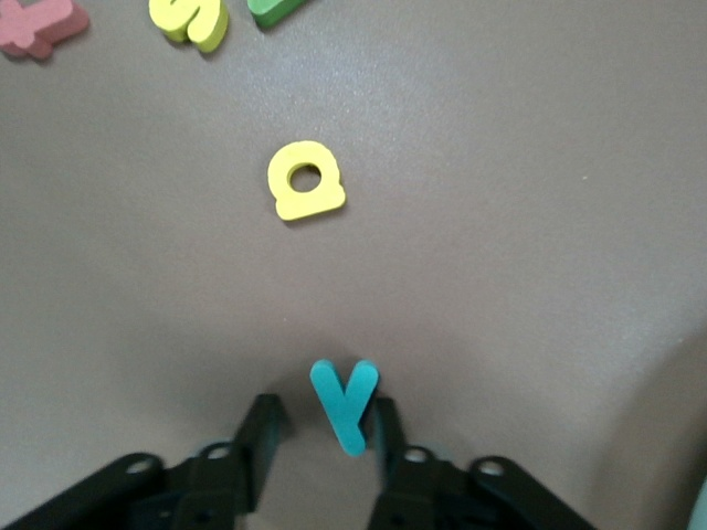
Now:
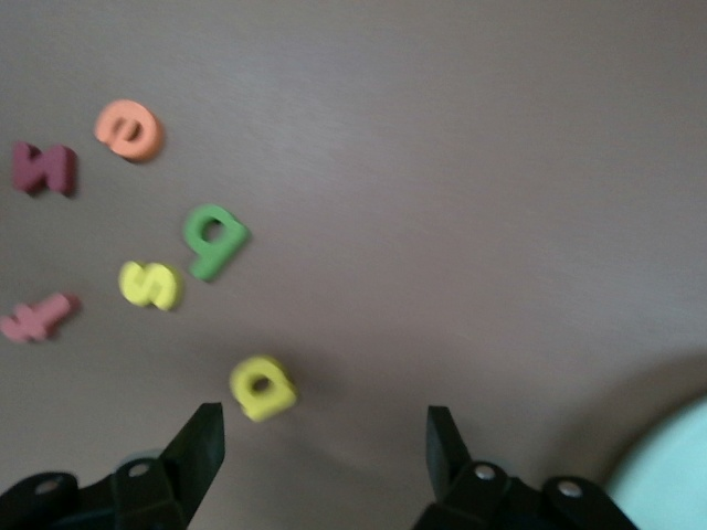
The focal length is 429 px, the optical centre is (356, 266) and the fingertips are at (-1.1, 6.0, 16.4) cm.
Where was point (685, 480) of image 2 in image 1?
out of view
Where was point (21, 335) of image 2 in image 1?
[3, 41]
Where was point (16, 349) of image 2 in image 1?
out of view
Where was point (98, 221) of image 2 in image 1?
out of view
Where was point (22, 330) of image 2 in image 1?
[4, 34]
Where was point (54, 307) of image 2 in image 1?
[54, 12]
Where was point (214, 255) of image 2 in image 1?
out of view
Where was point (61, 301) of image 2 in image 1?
[66, 7]
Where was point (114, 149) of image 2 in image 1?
out of view
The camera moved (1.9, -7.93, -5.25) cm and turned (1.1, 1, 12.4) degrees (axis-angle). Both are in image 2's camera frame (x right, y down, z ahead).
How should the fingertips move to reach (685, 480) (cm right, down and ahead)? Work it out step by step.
Match in image 1: out of view, so can't triangulate
Estimated depth: about 19.8 cm
Right of the camera: about 15.4 cm
Down from the camera: about 10.0 cm
From the fingertips = (right, down, depth) - fingertips = (15.4, 10.0, 19.8) - (-1.1, 6.0, 16.4) = (16.5, 4.0, 3.4) cm
Is that point where the fingertips would close? no
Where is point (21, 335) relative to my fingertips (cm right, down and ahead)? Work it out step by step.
Match in image 1: (3, 41)
Lens distortion: small
Without the rotation = (3, 41) rotated by (-1.1, -1, -12.4) degrees = (-47, 130)
Shift in y = 130 - 335 = -205 px
Pixels from centre = 130 - 266 = -136 px
Depth = (focal length * move down - pixels from centre * move ahead) / shift = (429 * (-7.93) - (-136) * (-5.25)) / (-205) = (-3401.97 - 714) / (-205) = -4115.97 / (-205) = 20.1 cm
Right of the camera: about -15.9 cm
Down from the camera: about 3.2 cm
From the fingertips = (right, down, depth) - fingertips = (-15.9, 3.2, 20.1) - (-1.1, 6.0, 16.4) = (-14.8, -2.8, 3.7) cm
Is that point where the fingertips would close? no
